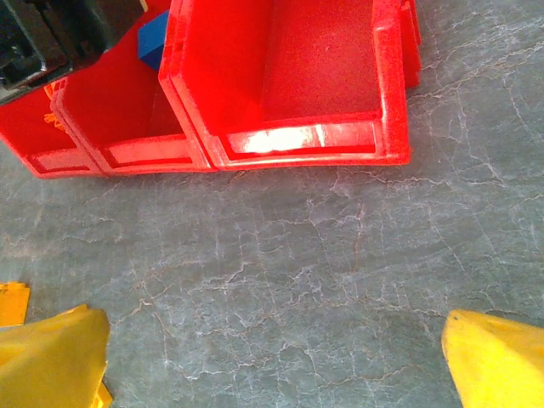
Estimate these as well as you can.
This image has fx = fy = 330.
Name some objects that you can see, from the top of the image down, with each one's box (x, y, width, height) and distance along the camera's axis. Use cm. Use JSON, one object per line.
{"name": "red plastic bin", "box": [159, 0, 262, 170], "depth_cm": 24.5}
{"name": "red plastic bin", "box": [52, 0, 162, 175], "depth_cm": 27.7}
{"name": "blue block", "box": [138, 11, 31, 60], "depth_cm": 27.8}
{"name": "red plastic bin", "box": [0, 90, 102, 88], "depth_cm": 33.9}
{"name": "orange plastic piece", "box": [0, 282, 31, 45], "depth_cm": 35.0}

